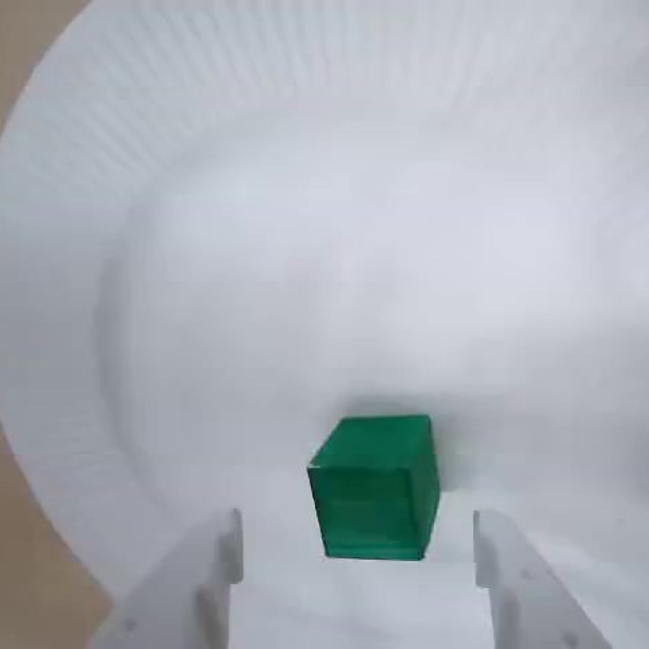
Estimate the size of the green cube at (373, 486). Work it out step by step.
Actual size ≈ 3.9 cm
Opposite edges: (373, 417), (373, 559)
Size in the image = 559 − 417 = 142 px
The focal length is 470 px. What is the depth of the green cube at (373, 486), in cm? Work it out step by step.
Depth = focal length × actual size ÷ size in the image = 470 × 3.9 ÷ 142 = 12.9 cm
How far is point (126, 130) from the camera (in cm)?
13.3
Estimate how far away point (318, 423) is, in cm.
14.9
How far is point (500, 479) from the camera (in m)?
0.140
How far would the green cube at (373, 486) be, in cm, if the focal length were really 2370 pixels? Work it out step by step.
Depth = focal length × actual size ÷ size in the image = 2370 × 3.9 ÷ 142 = 65.1 cm
